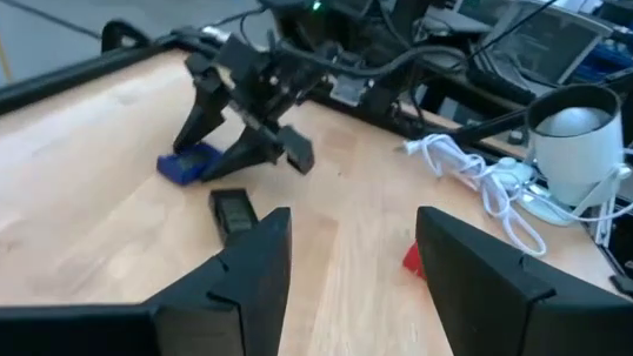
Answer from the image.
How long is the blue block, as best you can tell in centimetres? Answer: 6.3 cm
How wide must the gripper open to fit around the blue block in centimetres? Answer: 3.1 cm
